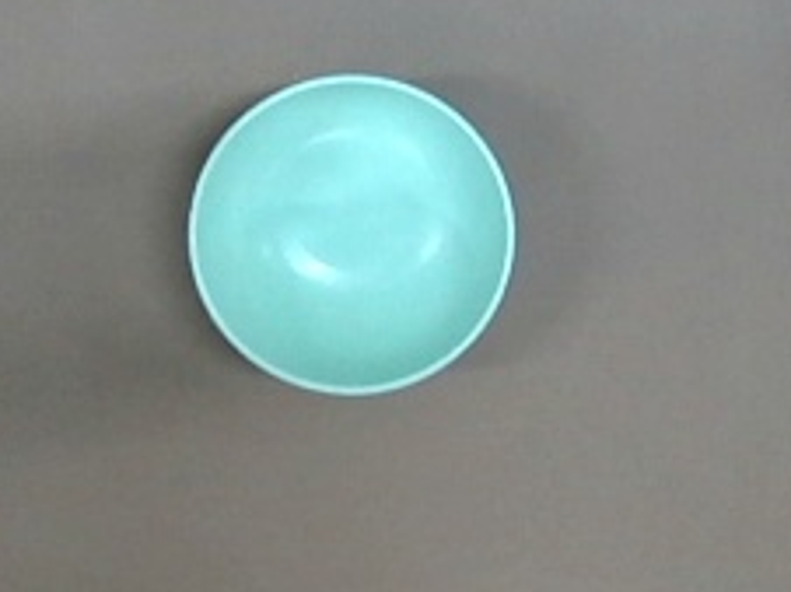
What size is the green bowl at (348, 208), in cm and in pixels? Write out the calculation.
Real size ≈ 13.6 cm
Opposite edges: (190, 236), (512, 236)
Size in pixels = 512 - 190 = 322 px
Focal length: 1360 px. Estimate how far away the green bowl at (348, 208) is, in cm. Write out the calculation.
Distance = focal length · real size / size in pixels = 1360 · 13.6 / 322 = 57.4 cm
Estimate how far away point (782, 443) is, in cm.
62.2
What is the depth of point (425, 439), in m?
0.62
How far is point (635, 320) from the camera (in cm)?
61.2
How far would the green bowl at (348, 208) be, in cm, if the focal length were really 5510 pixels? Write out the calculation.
Distance = focal length · real size / size in pixels = 5510 · 13.6 / 322 = 232.7 cm
